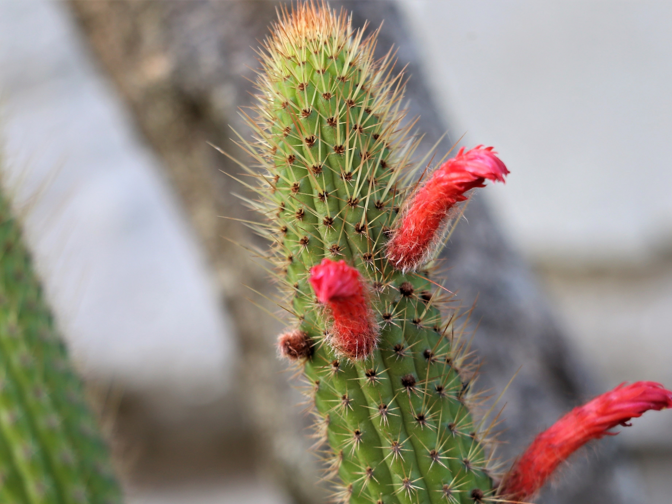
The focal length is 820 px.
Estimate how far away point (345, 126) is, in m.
0.16
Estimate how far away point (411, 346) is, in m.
0.16
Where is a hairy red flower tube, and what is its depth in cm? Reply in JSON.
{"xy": [581, 434], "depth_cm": 17.2}
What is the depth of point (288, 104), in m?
0.16
